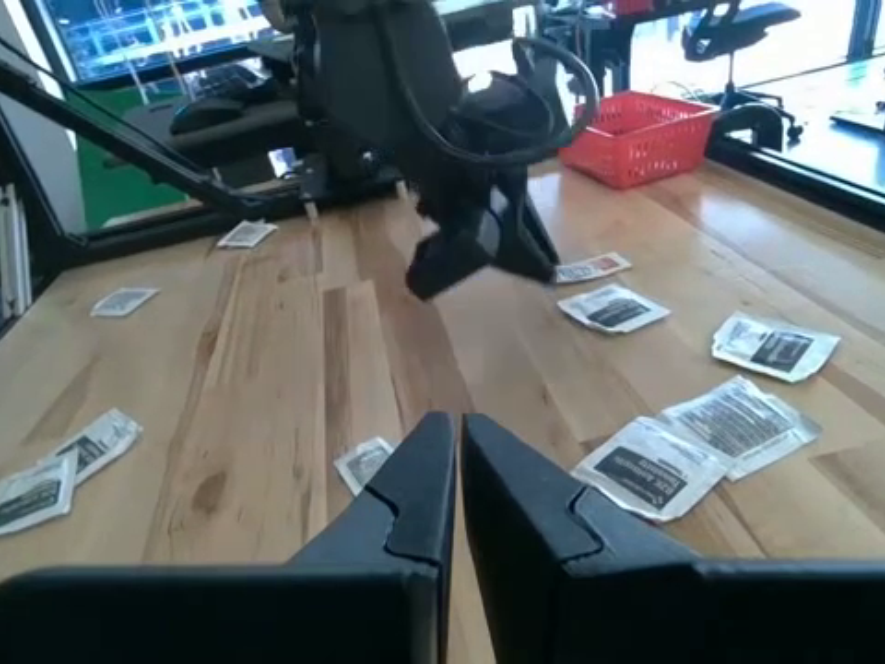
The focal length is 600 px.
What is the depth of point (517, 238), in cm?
36.7
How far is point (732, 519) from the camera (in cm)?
24.8
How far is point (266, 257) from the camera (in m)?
0.608
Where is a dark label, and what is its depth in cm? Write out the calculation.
Location: (635, 471)
Opposite edges: (609, 455), (673, 495)
Span in the image = sqrt((673 - 609)^2 + (495 - 455)^2) = 75 px
True span ≈ 3.3 cm
Depth = focal length * true span / span in the image = 600 * 3.3 / 75 = 26.4 cm
